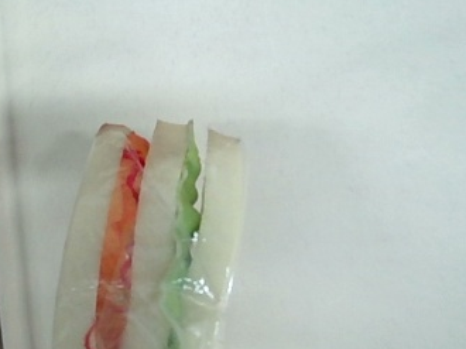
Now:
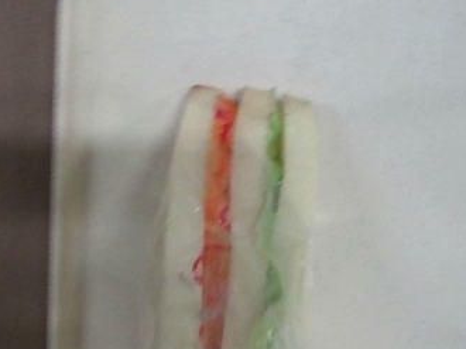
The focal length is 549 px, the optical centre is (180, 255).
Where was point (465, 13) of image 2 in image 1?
out of view
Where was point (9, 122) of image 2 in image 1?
out of view
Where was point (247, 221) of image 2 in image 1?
moved
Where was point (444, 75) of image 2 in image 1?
out of view
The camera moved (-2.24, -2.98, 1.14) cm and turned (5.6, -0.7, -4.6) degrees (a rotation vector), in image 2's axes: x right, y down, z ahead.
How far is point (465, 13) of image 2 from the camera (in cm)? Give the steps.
Same point in image 1: out of view, so can't triangulate
Estimated depth ≈ 20.5 cm
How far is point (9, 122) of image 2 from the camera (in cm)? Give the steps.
Same point in image 1: out of view, so can't triangulate
Estimated depth ≈ 22.3 cm
